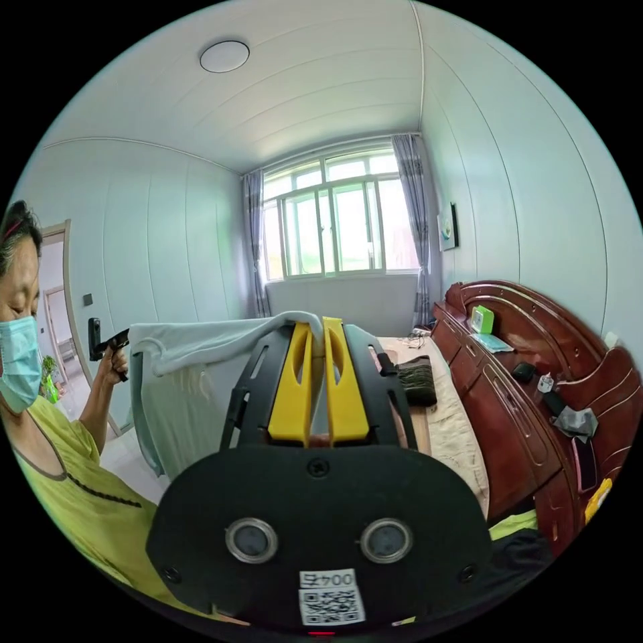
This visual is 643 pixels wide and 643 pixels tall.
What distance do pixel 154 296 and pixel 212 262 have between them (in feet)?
3.565

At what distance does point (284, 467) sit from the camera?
44mm

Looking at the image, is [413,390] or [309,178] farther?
[309,178]

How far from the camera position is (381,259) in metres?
2.619

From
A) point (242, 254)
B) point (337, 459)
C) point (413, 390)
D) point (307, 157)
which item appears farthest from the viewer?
point (242, 254)

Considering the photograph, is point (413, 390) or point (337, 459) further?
point (413, 390)

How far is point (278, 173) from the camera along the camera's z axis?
2.645 meters

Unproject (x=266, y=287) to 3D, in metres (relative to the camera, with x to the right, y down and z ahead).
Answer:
(-1.002, -0.700, 3.360)

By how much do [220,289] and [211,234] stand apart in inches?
35.12

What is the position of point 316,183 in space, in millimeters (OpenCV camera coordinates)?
(-55, -2347, 2567)

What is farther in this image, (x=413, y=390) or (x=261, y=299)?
(x=261, y=299)

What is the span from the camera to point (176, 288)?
77.85 inches

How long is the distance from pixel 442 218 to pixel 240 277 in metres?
3.317

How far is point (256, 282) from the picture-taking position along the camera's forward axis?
328.3 centimetres

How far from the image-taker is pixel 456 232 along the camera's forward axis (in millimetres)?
1621

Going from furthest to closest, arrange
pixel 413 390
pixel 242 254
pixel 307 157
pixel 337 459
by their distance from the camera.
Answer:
1. pixel 242 254
2. pixel 307 157
3. pixel 413 390
4. pixel 337 459

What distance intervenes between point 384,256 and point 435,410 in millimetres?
2277

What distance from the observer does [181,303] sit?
6.748ft

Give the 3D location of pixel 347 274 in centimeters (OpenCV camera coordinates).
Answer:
(44.7, -80.5, 286.7)

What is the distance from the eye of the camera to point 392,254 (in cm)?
255.0

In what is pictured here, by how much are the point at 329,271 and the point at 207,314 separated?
202.5cm

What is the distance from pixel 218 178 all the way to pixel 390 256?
313.1cm

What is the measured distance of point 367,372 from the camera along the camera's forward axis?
0.264 ft
